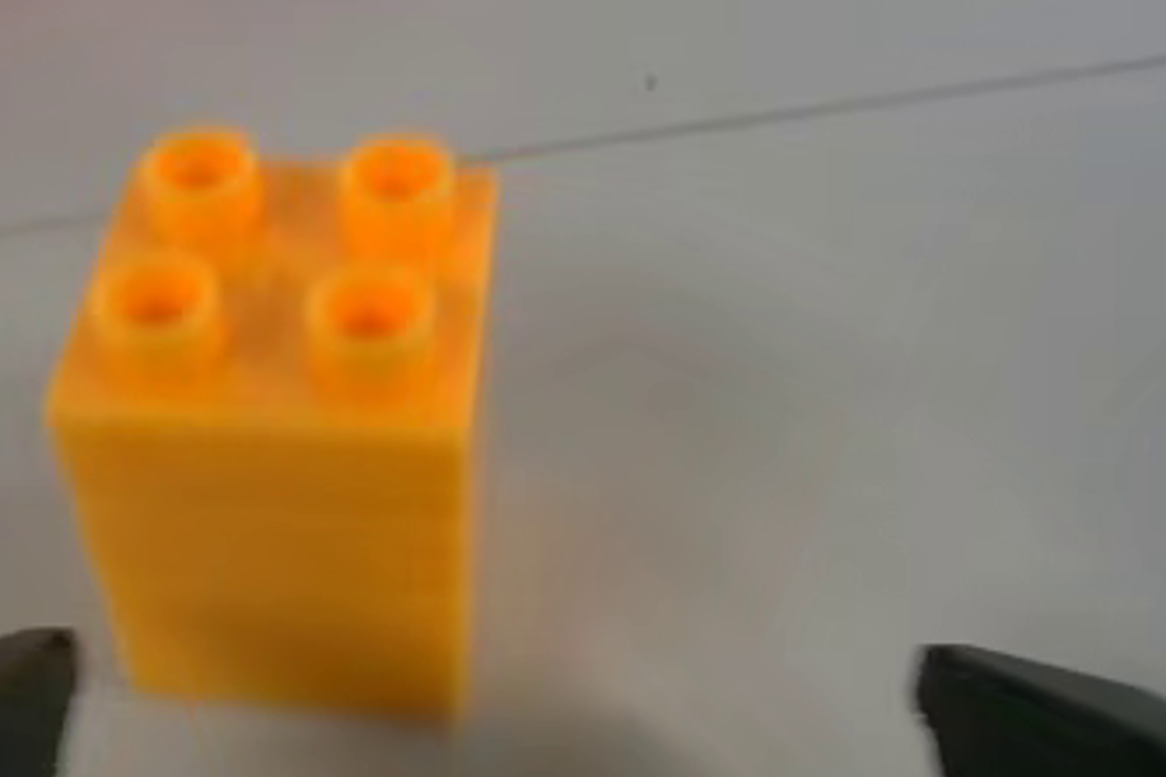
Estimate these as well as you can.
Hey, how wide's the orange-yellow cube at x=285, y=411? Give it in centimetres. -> Around 3.4 cm across.
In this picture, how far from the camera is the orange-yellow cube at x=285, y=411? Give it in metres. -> The depth is 0.110 m.
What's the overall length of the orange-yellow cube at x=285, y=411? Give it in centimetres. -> close to 5.1 cm
